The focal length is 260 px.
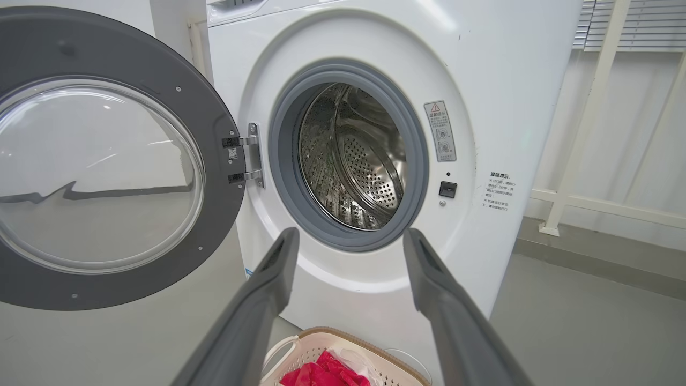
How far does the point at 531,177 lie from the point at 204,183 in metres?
0.53

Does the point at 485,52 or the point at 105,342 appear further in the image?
the point at 105,342

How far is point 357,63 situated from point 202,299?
81.7 centimetres

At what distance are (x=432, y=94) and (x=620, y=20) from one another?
1.01 m

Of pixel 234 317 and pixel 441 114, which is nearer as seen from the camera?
pixel 234 317

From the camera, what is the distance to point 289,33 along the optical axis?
42.9 cm

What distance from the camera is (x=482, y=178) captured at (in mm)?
331

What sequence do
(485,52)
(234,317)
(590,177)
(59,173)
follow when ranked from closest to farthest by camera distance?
1. (234,317)
2. (485,52)
3. (59,173)
4. (590,177)

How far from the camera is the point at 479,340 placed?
6.0 cm

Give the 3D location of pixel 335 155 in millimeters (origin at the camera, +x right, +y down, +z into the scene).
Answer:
(-20, -205, 883)

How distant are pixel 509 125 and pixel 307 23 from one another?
1.103ft

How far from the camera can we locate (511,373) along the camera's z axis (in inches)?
2.20

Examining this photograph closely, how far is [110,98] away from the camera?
1.242 feet

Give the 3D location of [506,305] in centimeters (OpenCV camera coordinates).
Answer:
(52.3, 28.5, 82.0)

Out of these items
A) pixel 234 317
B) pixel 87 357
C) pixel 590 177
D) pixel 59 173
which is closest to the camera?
pixel 234 317

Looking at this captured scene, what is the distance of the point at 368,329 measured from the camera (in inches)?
21.39

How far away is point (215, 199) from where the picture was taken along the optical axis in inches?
20.95

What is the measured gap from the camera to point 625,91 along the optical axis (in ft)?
3.00

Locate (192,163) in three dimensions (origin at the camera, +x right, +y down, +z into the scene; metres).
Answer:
(-0.275, -0.097, 0.480)

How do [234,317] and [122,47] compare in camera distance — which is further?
[122,47]

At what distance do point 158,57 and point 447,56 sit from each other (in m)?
0.43

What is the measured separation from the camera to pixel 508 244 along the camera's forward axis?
0.34m

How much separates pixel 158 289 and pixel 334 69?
521mm
